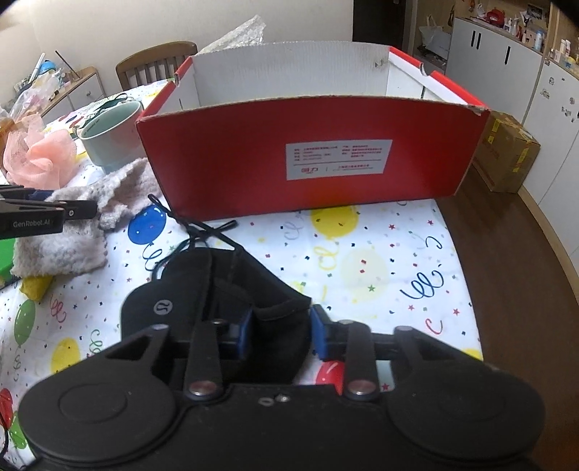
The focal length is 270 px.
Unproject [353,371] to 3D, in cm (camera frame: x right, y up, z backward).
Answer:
(1.8, -3.2, -6.4)

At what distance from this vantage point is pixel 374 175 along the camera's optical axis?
0.674 feet

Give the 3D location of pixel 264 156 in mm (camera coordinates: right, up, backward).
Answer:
(-14, 63, -180)

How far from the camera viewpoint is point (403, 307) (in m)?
0.175

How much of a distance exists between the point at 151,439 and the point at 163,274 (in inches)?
6.66

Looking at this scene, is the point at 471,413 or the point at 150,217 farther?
the point at 150,217

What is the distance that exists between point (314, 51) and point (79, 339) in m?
0.409

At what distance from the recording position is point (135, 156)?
271mm

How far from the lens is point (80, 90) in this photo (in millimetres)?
794

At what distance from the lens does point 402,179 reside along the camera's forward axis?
212 millimetres

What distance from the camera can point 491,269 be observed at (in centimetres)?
98.9

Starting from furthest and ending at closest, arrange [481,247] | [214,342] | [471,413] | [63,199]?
[481,247] → [63,199] → [214,342] → [471,413]

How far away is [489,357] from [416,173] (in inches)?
40.13

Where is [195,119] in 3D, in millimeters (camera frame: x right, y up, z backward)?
(-55, 80, -149)

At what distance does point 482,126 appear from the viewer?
16.5 centimetres

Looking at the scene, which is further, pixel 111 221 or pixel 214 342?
pixel 111 221

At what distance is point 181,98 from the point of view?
231 millimetres

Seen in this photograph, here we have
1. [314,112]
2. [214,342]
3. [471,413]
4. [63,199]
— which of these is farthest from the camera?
[63,199]

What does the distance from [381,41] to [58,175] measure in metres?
3.079

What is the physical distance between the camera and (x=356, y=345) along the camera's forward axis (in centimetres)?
7.9

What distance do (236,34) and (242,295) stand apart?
1.109 feet

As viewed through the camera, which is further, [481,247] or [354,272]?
[481,247]

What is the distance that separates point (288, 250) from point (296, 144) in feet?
0.269
